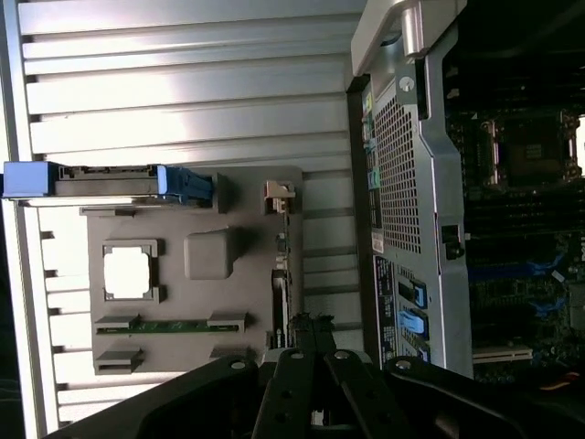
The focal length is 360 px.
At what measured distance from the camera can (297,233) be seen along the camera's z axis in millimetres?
368

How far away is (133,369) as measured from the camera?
349mm

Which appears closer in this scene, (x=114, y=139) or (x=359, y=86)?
(x=359, y=86)

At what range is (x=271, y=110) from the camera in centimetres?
36.8

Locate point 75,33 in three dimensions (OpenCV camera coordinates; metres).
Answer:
(-0.222, -0.196, 0.365)

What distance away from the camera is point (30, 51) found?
365mm

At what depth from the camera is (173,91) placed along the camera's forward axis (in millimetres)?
367

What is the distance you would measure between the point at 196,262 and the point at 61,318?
9.64 inches

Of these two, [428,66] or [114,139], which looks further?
[114,139]

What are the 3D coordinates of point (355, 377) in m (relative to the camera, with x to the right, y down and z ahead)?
(0.017, 0.041, 0.095)

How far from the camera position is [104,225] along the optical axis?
0.363 m

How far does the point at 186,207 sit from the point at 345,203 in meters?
0.158

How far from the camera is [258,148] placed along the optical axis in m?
0.369

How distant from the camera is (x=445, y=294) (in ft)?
0.671

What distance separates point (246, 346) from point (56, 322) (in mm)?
201

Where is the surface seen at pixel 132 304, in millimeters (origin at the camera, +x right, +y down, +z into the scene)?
(-157, 79, 354)

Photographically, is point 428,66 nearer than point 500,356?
Yes

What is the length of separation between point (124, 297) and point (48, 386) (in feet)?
0.453

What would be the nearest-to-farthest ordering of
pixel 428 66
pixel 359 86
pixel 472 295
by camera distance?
1. pixel 428 66
2. pixel 359 86
3. pixel 472 295

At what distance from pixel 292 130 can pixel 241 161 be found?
2.38 inches

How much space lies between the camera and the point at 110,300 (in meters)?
0.354

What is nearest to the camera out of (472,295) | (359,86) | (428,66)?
(428,66)
